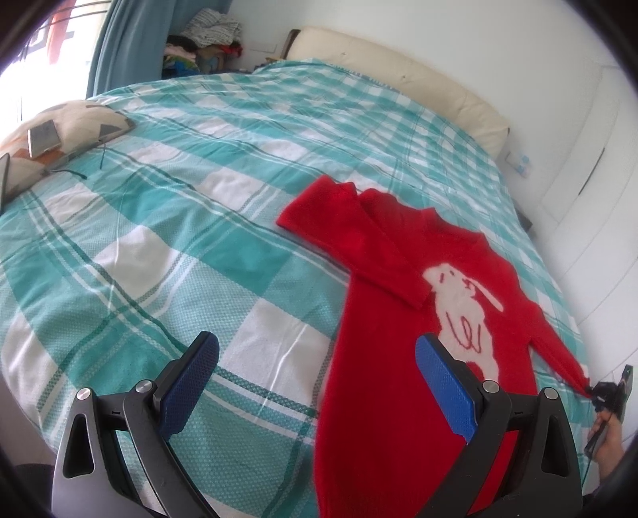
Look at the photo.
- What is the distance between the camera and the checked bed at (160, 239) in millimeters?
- 218 mm
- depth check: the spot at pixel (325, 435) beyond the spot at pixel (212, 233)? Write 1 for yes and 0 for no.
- 0
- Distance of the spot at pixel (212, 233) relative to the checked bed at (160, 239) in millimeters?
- 58 mm
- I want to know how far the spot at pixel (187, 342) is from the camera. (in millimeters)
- 167 mm
